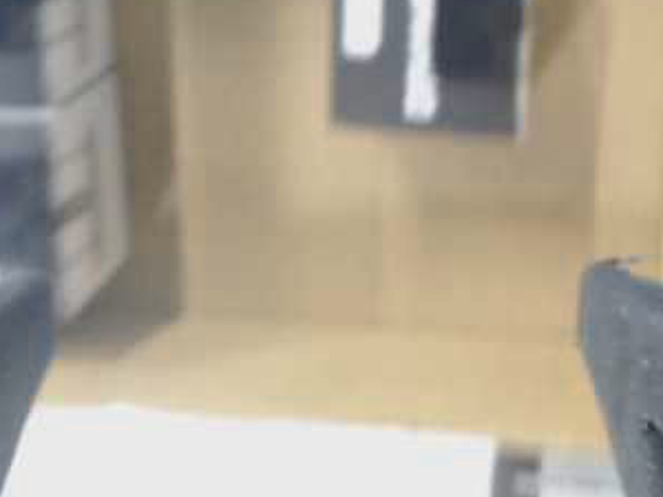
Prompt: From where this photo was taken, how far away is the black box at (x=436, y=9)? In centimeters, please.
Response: Looking through the camera, the black box at (x=436, y=9) is about 35.0 cm away.

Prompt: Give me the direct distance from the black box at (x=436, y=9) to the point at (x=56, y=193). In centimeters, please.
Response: Taking depth into account, the black box at (x=436, y=9) and the point at (x=56, y=193) are 11.3 cm apart.

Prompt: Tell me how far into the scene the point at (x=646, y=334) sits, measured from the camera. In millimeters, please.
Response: The point at (x=646, y=334) lies at roughly 132 mm from the camera.

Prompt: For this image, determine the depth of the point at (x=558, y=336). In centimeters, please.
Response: The estimated depth of the point at (x=558, y=336) from the camera is 43.0 cm.

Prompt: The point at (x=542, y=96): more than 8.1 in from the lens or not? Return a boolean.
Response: True

